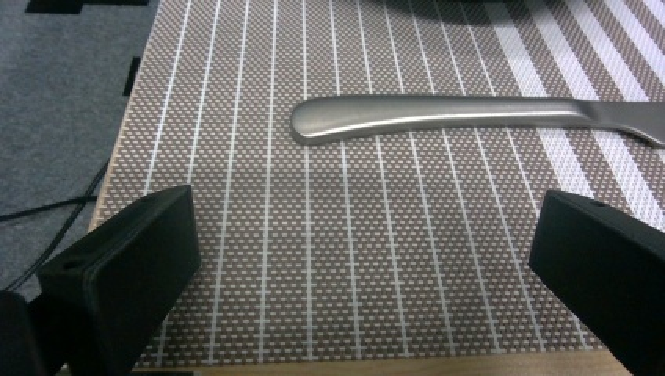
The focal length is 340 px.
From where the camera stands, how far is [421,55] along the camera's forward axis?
0.146 metres

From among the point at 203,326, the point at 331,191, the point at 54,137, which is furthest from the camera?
the point at 54,137

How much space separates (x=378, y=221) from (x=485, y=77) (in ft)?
0.274

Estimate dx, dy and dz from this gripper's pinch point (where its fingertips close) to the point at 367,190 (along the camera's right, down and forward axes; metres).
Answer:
(0.002, -0.007, 0.000)

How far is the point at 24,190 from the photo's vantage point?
0.737 m

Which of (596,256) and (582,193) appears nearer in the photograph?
(596,256)

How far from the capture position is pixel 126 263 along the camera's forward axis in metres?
0.059

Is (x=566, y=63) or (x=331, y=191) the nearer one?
(x=331, y=191)

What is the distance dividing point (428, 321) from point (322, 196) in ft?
0.161

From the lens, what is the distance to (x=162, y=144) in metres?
0.116

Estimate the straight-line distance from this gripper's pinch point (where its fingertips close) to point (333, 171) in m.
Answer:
0.016

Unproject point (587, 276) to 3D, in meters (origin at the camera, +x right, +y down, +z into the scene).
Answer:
(0.054, 0.019, 0.072)

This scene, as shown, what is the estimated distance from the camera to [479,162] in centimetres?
12.2

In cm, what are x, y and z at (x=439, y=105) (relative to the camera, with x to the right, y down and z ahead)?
(4.0, -3.1, 12.8)

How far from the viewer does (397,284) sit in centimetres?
10.0

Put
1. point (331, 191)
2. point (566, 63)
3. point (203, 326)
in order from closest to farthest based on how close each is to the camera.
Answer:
point (203, 326)
point (331, 191)
point (566, 63)

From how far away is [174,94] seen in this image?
0.127 metres

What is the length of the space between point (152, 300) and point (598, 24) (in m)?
0.219

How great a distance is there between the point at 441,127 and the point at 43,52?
3.944 feet

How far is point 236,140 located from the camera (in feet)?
0.392

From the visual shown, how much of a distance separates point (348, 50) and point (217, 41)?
55 millimetres

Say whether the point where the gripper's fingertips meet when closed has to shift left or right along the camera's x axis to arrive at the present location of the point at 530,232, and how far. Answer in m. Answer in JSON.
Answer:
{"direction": "right", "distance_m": 0.055}

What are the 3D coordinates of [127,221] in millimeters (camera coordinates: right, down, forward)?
(-40, 6, 66)

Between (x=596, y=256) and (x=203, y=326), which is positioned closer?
(x=596, y=256)

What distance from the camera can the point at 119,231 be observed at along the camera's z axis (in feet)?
0.205

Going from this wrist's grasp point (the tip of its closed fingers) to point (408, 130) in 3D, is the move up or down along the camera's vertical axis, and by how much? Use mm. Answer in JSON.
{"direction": "up", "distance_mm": 29}
